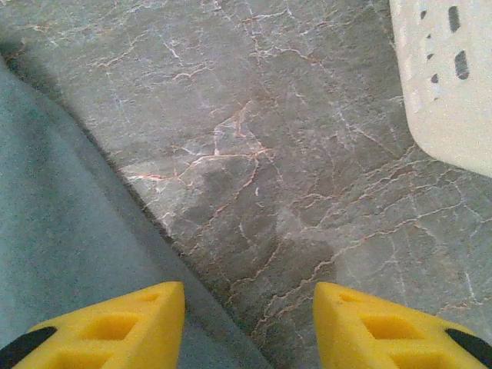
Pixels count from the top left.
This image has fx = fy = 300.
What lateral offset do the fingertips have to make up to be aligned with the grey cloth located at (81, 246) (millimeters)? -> 61mm to the left
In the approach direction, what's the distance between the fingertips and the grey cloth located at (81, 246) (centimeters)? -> 1.8cm
